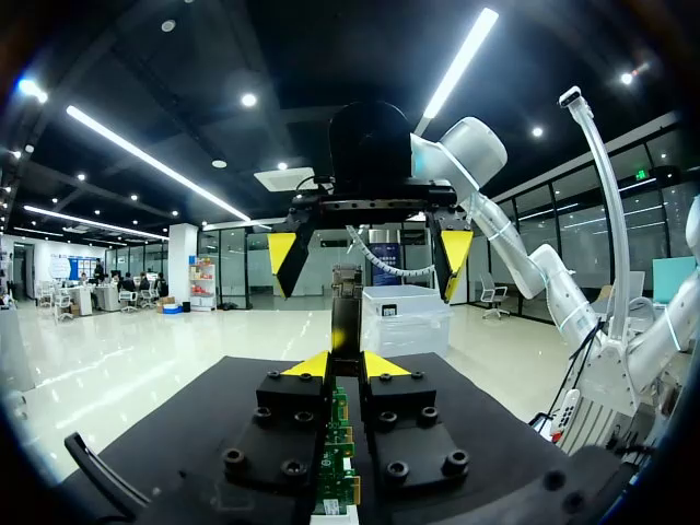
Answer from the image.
Tell me the distance from the viewpoint to pixel (305, 348).
(A) 2.84 metres
(B) 1.53 metres
(A) 2.84 metres
Tell me the distance from the viewpoint to the small metal optical module at (347, 312).
(A) 0.26 metres
(B) 0.11 metres
(C) 0.39 metres
(D) 0.17 metres
(B) 0.11 metres
Tell me the distance from the viewpoint to pixel (510, 155).
(A) 4.16 metres
(B) 2.66 metres
(C) 6.49 metres
(B) 2.66 metres
Tell me the distance from the viewpoint to pixel (315, 313).
(A) 2.37 metres
(B) 5.02 metres
(C) 22.56 metres
(D) 10.64 metres
(B) 5.02 metres
Tell me the distance from the viewpoint to pixel (286, 178).
(A) 6.37 metres
(B) 3.49 metres
(B) 3.49 metres
Tell me the distance from the viewpoint to pixel (270, 207).
(A) 5.10 metres
(B) 1.48 metres
(C) 2.24 metres
(D) 3.38 metres
(A) 5.10 metres
